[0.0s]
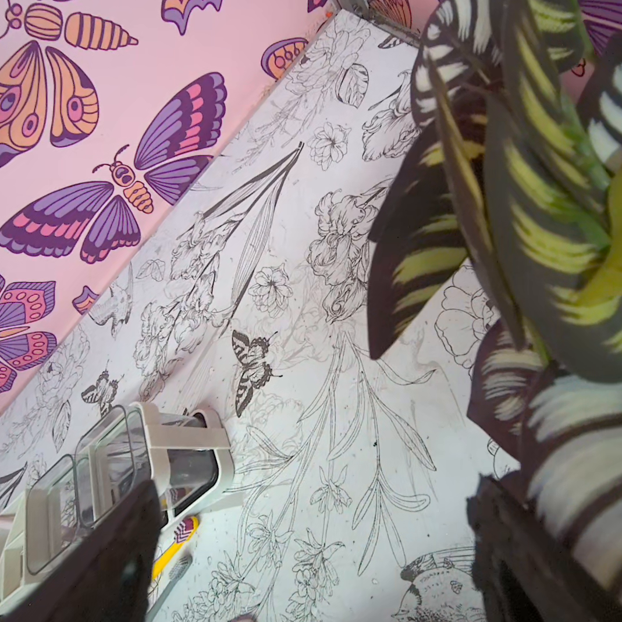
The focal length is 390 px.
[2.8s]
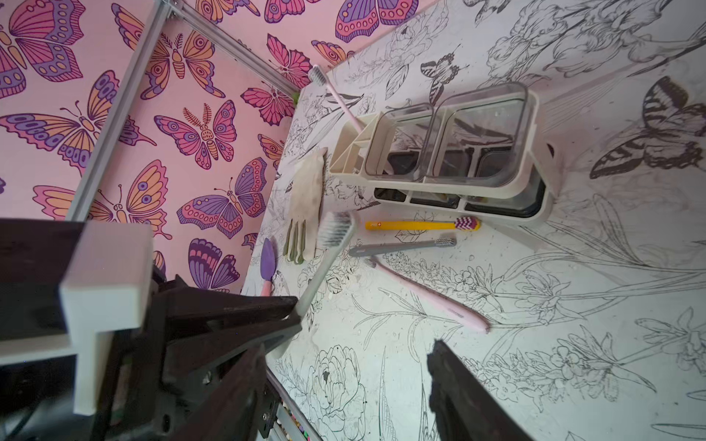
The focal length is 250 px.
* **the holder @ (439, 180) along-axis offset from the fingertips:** 0.160 metres
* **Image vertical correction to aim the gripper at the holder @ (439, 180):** up
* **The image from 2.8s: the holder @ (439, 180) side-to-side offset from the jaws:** right: 0.085 metres
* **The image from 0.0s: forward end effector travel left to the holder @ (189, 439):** 0.209 metres
